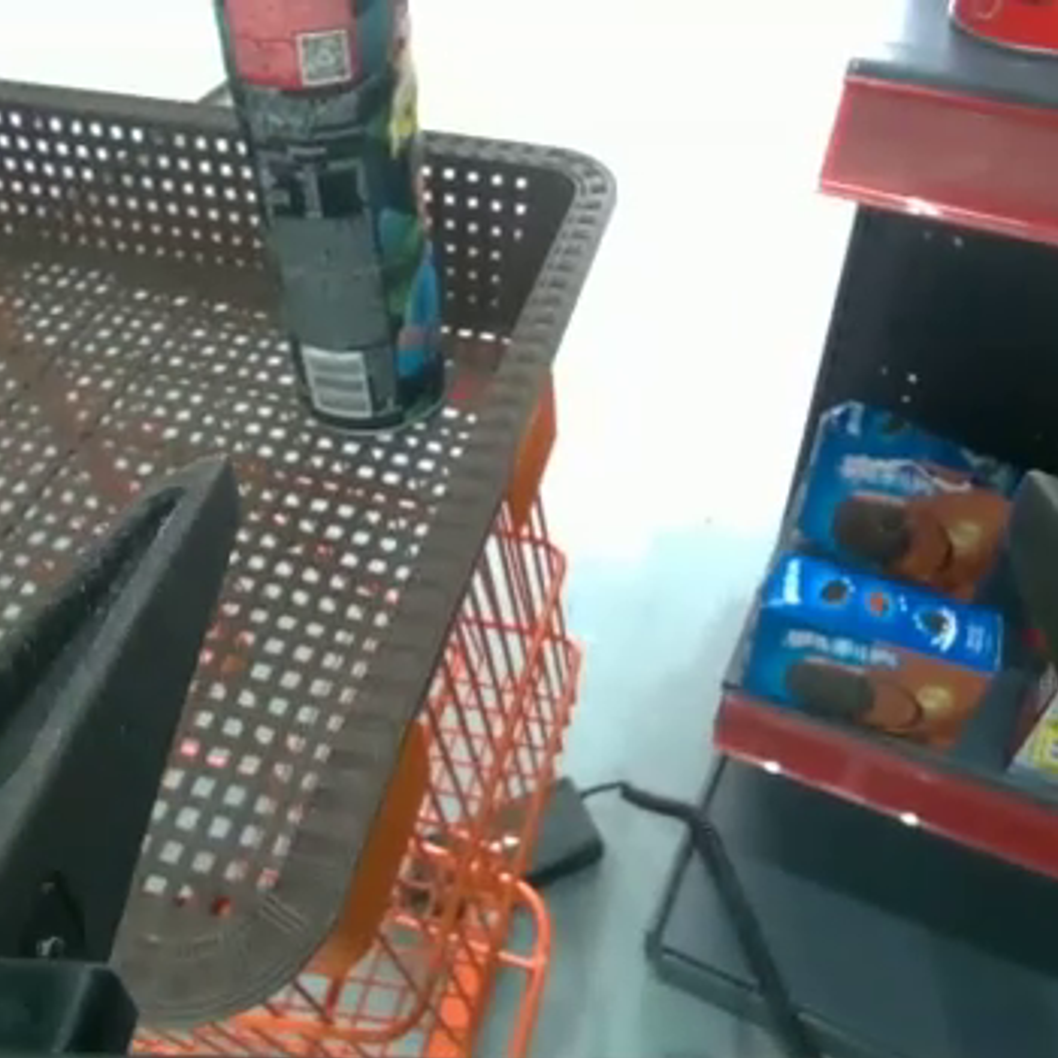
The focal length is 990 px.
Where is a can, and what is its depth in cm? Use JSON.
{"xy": [318, 49], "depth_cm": 28.3}
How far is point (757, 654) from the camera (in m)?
0.594
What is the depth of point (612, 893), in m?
1.002
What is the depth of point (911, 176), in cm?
32.7
